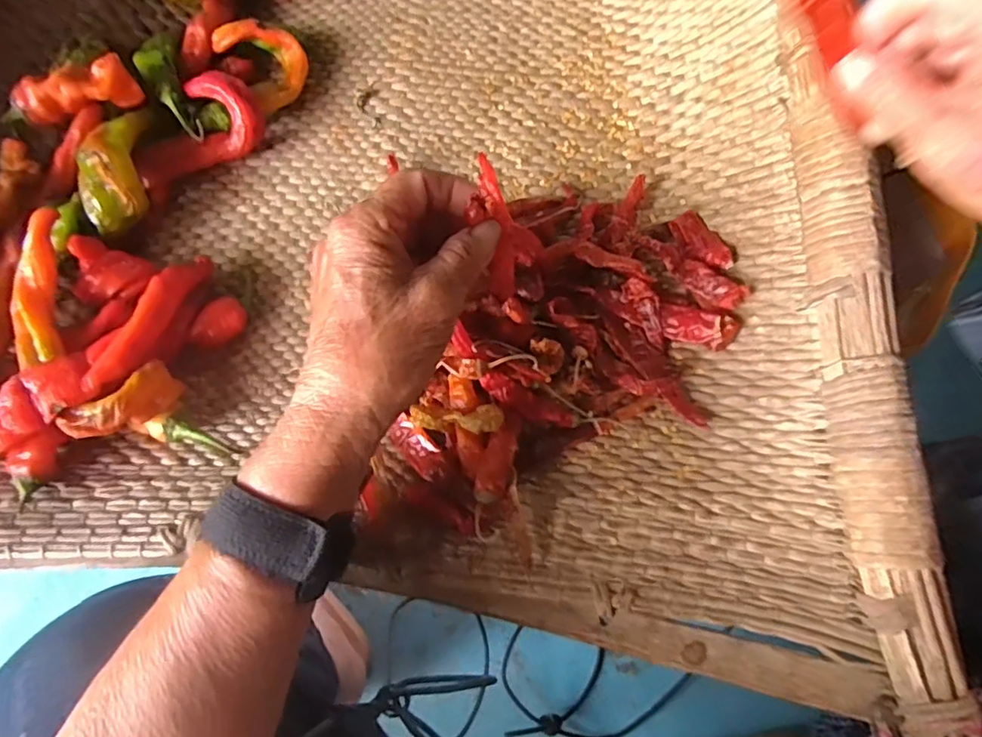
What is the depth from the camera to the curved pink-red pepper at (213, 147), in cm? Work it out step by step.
Edges: (135, 163), (263, 118)
True size across the line of sight ~ 9.5 cm
Size in the image = sqrt((263 - 135)**2 + (163 - 118)**2) = 136 px
Focal length ~ 590 px
Distance = focal length * true size / size in the image = 590 * 9.5 / 136 = 41.2 cm
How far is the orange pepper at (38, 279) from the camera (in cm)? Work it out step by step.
Edges: (35, 211), (43, 363)
True size across the line of sight ~ 8.5 cm
Size in the image = sqrt((43 - 35)**2 + (363 - 211)**2) = 152 px
Distance = focal length * true size / size in the image = 590 * 8.5 / 152 = 33.0 cm
